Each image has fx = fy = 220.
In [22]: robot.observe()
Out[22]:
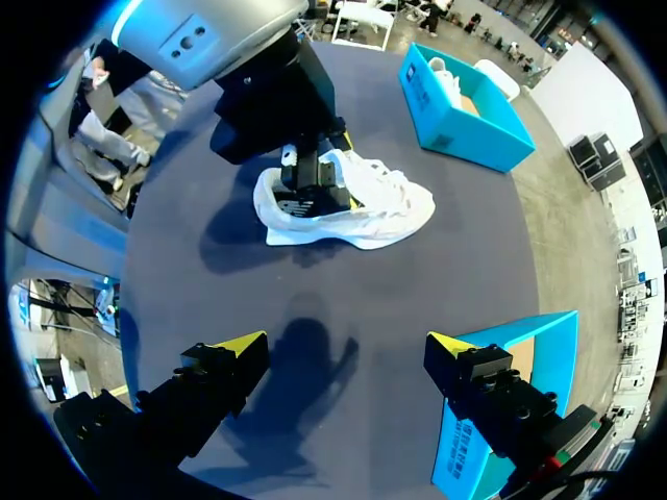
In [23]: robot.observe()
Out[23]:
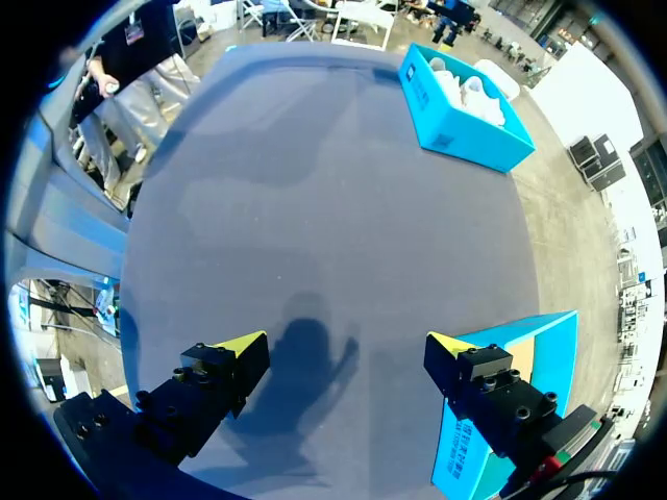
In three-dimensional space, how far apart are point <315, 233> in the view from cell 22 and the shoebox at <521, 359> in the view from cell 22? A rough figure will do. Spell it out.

Nineteen inches

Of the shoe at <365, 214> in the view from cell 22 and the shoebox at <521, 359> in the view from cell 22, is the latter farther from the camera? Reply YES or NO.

YES

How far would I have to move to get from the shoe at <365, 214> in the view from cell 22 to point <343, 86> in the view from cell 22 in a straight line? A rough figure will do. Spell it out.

Seventeen inches

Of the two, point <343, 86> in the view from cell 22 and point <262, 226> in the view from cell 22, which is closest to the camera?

Point <262, 226> in the view from cell 22

